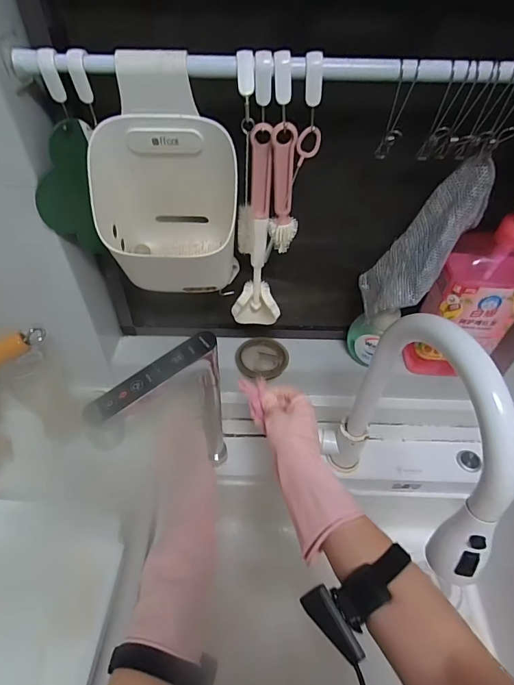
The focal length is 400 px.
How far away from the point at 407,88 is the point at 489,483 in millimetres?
355

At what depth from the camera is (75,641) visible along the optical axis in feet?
1.502

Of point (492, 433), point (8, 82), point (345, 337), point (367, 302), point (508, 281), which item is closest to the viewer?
point (492, 433)

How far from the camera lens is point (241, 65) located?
0.375 m

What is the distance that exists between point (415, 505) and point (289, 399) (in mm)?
321

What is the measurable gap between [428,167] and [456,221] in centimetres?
7.0

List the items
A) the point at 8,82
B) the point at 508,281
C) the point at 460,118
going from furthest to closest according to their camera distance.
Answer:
1. the point at 508,281
2. the point at 460,118
3. the point at 8,82

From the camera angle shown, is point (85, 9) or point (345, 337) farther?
point (345, 337)

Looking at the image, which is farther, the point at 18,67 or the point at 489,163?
the point at 489,163

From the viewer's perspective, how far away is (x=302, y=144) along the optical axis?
415 millimetres

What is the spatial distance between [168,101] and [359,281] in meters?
0.342

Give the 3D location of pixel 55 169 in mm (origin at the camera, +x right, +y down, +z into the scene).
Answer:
(-211, -179, 431)

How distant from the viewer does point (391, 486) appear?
2.158ft

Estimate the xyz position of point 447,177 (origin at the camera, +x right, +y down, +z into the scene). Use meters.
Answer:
(0.218, -0.186, 0.477)

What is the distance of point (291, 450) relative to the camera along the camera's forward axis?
0.450 m

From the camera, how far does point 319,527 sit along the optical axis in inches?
15.84

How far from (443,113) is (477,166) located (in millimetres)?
77

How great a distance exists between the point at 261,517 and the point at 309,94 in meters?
0.667

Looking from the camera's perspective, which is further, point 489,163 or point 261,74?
point 489,163

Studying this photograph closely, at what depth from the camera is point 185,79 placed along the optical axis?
0.384 m

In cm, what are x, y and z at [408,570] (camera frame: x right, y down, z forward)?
(14.4, 21.7, 36.8)

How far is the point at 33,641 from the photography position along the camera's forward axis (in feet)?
1.504

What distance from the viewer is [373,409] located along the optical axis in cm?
54.5
